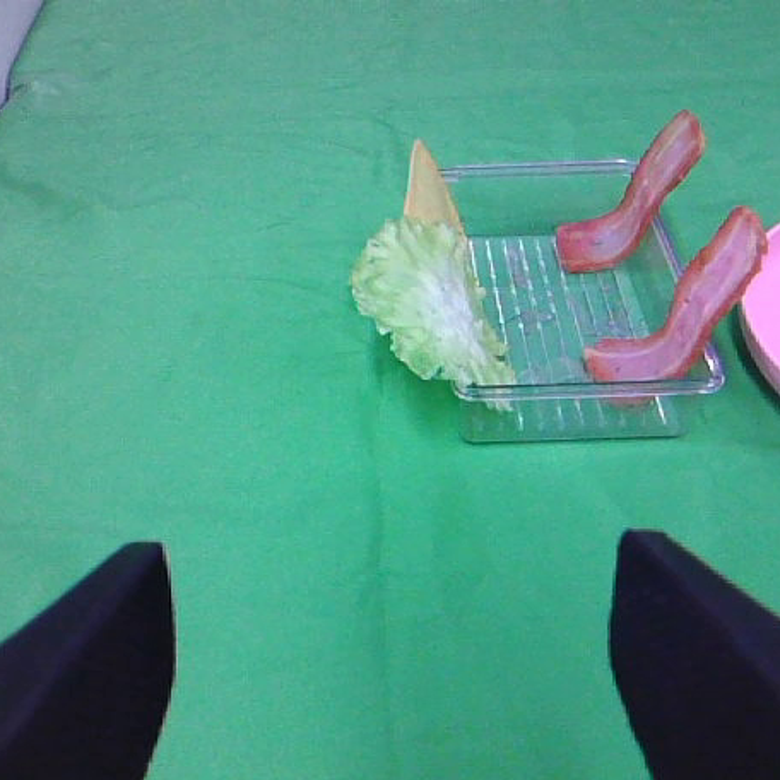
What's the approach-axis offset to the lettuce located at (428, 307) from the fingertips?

The lettuce located at (428, 307) is 32 centimetres ahead.

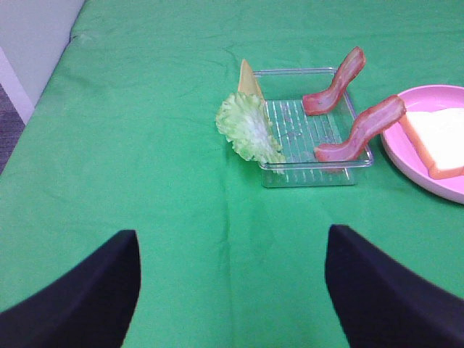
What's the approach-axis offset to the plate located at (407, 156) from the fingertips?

The plate located at (407, 156) is 34 centimetres ahead.

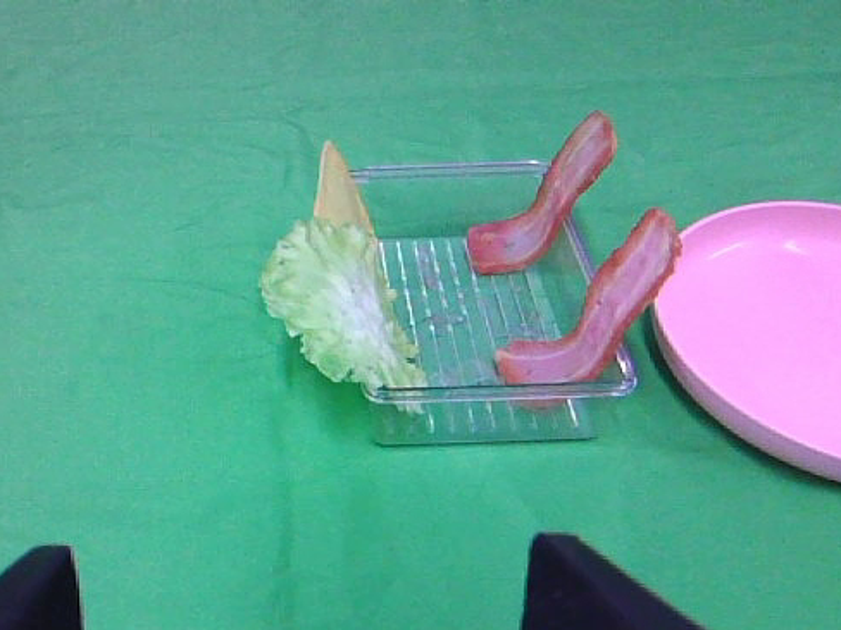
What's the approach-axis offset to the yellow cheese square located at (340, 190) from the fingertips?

The yellow cheese square located at (340, 190) is 39 centimetres ahead.

